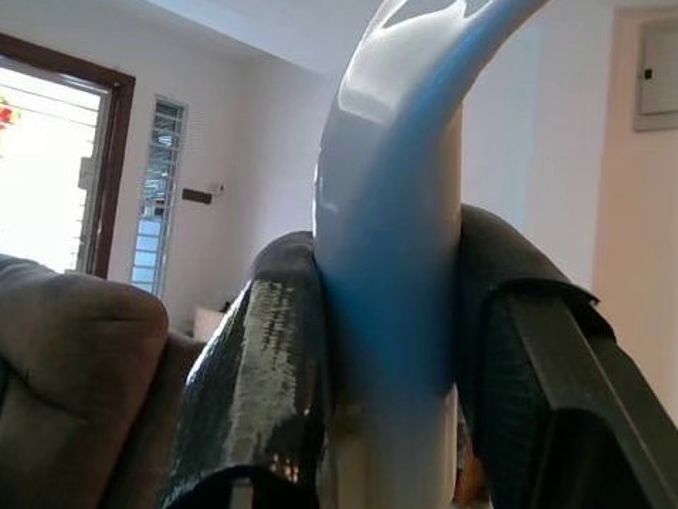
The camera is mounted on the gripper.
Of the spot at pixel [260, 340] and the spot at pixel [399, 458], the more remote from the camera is the spot at pixel [399, 458].
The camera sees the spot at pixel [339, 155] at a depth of 7.5 centimeters.
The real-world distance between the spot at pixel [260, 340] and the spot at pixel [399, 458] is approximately 4.2 centimeters.
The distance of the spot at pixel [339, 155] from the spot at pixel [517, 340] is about 3.1 centimeters.
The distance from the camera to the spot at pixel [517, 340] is 6.5 centimeters.
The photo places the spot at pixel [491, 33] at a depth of 6.5 centimeters.
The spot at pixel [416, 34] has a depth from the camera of 7.1 centimeters.
